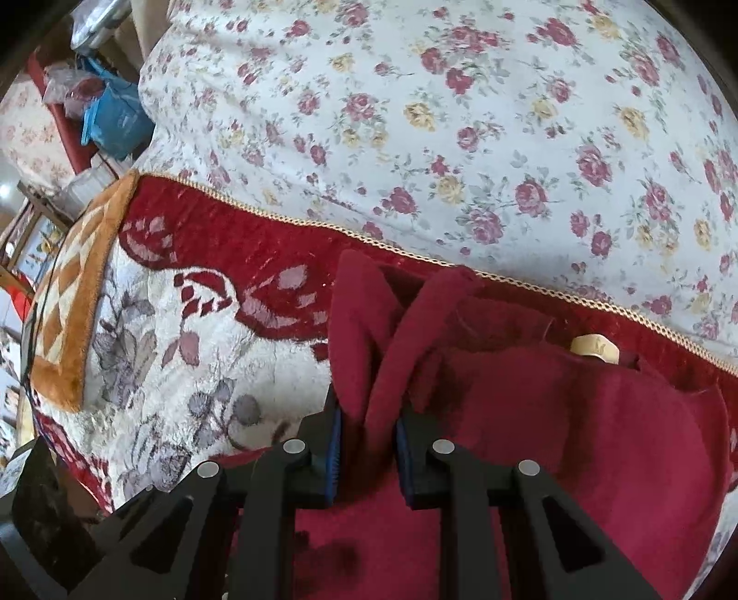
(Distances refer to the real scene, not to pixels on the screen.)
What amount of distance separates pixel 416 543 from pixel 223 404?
17.8 centimetres

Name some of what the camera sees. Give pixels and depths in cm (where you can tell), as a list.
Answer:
- red garment [577, 439]
- floral bedsheet [461, 116]: 16.3 cm
- blue bag [116, 116]
- cream plush blanket [185, 360]: 25.3 cm
- orange-brown patterned cloth [79, 296]
- tan label [595, 346]: 15.3 cm

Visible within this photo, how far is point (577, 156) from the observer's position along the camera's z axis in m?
0.13

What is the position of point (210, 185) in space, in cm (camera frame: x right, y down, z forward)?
(-22.9, -19.7, 34.3)

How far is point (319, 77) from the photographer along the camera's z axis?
201 mm

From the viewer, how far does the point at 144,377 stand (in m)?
0.26

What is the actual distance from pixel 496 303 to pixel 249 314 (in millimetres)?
211

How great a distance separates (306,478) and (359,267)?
0.284 ft

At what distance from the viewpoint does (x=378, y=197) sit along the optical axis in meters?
0.24

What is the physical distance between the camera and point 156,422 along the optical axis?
0.714 ft

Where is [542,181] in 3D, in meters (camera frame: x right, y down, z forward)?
(0.129, -0.099, 0.159)

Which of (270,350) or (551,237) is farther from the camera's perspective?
(270,350)

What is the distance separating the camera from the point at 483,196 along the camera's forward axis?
19.2 cm

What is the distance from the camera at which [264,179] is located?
0.29 m

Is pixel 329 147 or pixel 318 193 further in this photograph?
pixel 318 193

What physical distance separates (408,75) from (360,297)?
0.20m

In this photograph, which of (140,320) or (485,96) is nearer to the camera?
(485,96)

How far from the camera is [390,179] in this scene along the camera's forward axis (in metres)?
0.22
